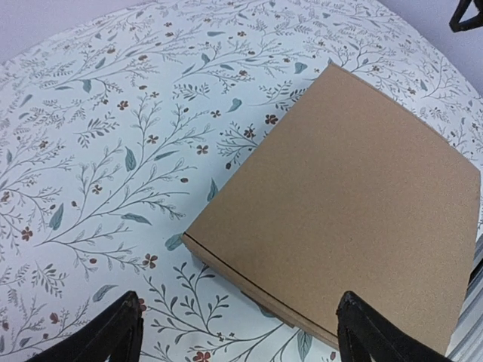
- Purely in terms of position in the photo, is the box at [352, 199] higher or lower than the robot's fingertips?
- Higher
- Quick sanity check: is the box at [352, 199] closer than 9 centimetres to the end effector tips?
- Nope
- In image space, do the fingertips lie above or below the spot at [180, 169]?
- Below
